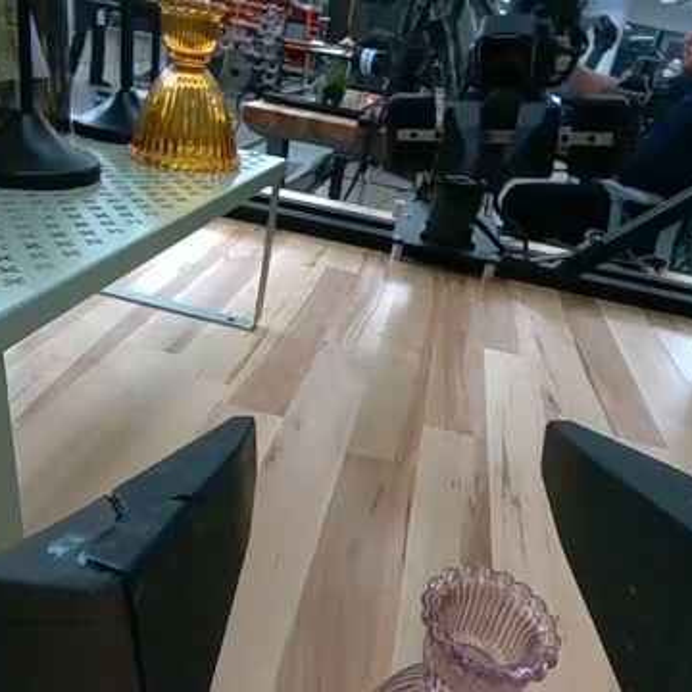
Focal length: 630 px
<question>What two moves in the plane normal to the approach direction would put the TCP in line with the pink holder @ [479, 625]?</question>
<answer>Move 3cm to the right and 9cm down to align with the pink holder @ [479, 625].</answer>
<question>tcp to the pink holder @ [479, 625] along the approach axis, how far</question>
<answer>5cm along the approach axis.</answer>
